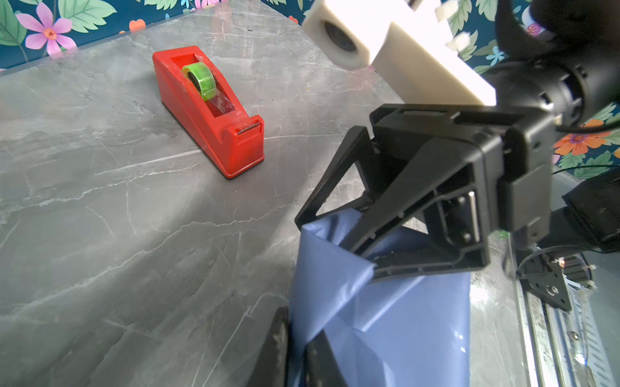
- Measure the width of the dispenser @ (208,111) from the image.
- about 7.7 cm
- Distance of the dispenser @ (208,111) from the lens?
- about 24.5 cm
